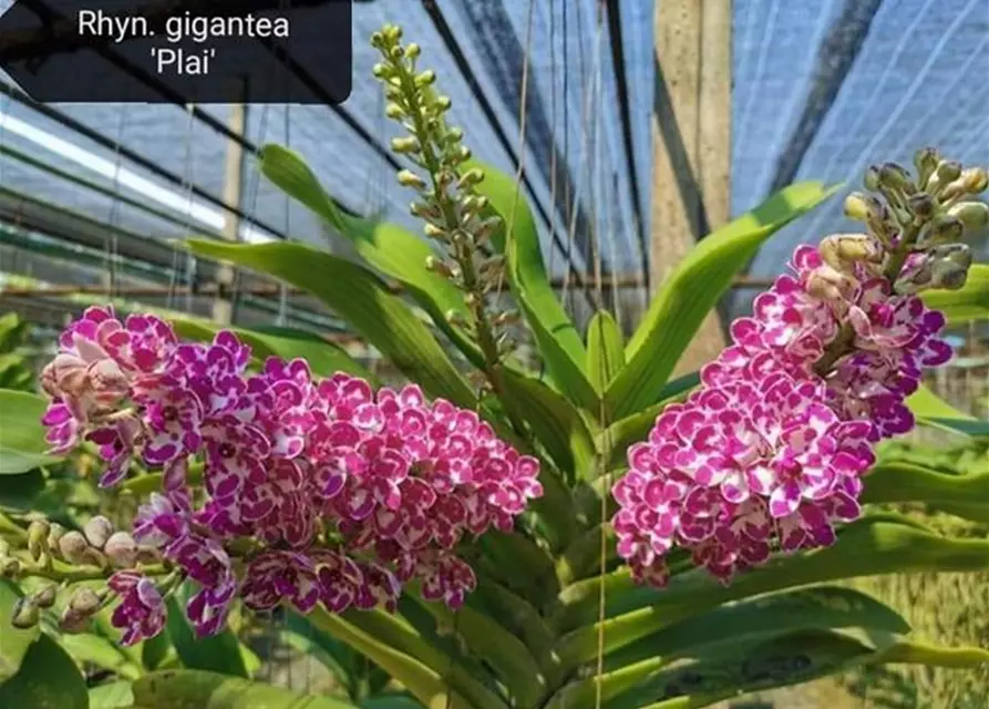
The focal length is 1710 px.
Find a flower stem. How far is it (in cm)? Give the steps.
Pixel: (461, 253)
Edge pixels: (404, 70), (521, 432)
Apparent size = √((521 − 404)² + (432 − 70)²) = 380 px
Physical size ≈ 22.7 cm
Distance = focal length × physical size / apparent size = 1710 × 22.7 / 380 = 102.2 cm
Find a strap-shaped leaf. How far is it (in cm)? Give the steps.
Pixel: (356, 307)
Edge pixels: (192, 240), (473, 396)
Apparent size = √((473 − 192)² + (396 − 240)²) = 321 px
Physical size ≈ 21.2 cm
Distance = focal length × physical size / apparent size = 1710 × 21.2 / 321 = 112.9 cm
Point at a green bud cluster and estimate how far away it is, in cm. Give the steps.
Pixel: (444, 192)
Edge pixels: (388, 26), (501, 358)
Apparent size = √((501 − 388)² + (358 − 26)²) = 351 px
Physical size ≈ 20.9 cm
Distance = focal length × physical size / apparent size = 1710 × 20.9 / 351 = 101.8 cm
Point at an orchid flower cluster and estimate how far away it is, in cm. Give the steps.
Pixel: (266, 476)
Edge pixels: (49, 441), (514, 516)
Apparent size = √((514 − 49)² + (516 − 441)²) = 471 px
Physical size ≈ 27.1 cm
Distance = focal length × physical size / apparent size = 1710 × 27.1 / 471 = 98.4 cm
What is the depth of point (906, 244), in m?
0.931
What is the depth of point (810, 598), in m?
1.186
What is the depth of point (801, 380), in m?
0.970
